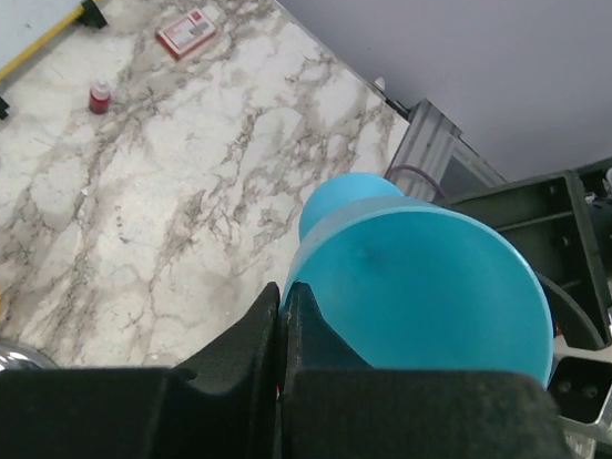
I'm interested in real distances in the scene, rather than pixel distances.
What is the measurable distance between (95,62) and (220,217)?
226 mm

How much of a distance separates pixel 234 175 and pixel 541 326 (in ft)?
1.496

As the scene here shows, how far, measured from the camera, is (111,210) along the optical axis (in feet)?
1.561

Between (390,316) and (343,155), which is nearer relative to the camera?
(390,316)

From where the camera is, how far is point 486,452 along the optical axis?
0.030 meters

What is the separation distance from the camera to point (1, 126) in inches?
17.43

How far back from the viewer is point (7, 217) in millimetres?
430

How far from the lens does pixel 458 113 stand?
27.99 inches

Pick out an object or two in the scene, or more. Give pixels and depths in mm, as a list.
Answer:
- bowl (424, 286): 177 mm

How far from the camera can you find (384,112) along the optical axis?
68.6 centimetres

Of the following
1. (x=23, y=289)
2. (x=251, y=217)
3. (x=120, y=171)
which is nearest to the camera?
(x=23, y=289)

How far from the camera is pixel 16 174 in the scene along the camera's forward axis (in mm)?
441

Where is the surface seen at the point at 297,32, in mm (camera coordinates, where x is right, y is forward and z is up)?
(-12, 638, 287)

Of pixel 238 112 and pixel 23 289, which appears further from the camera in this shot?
pixel 238 112

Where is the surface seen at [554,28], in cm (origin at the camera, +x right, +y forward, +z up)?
(30.5, 53.2, 24.7)

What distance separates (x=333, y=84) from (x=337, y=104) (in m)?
0.032

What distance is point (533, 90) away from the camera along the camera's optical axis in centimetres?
61.6

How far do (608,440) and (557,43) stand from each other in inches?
18.96
